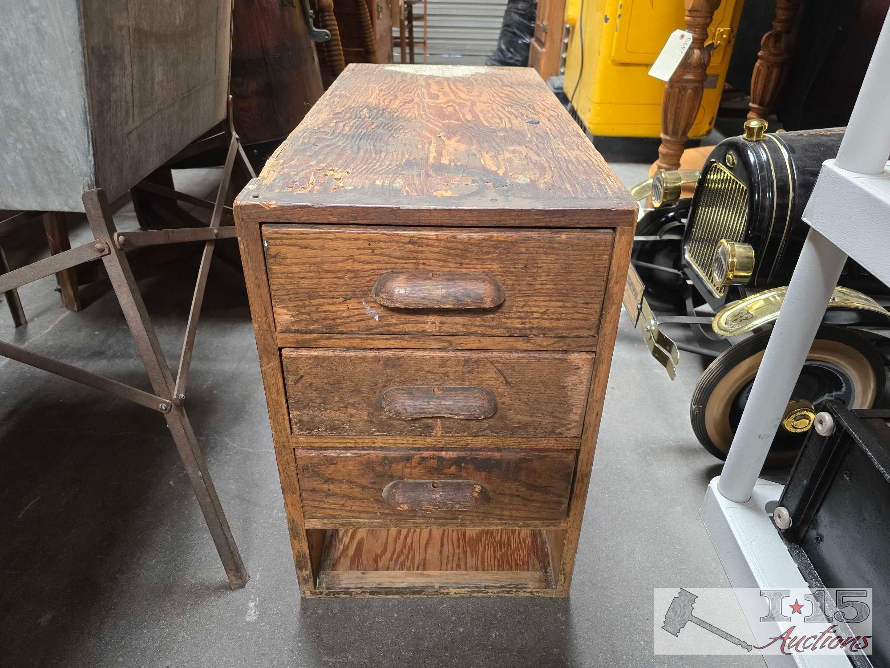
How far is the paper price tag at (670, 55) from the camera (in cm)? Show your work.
Edge pixels: (686, 30), (657, 79)
Physical size ≈ 17.2 cm
Size in the image = sqrt((686 - 657)^2 + (79 - 30)^2) = 57 px
Focal length ≈ 570 px
Depth = focal length * physical size / size in the image = 570 * 17.2 / 57 = 172.0 cm
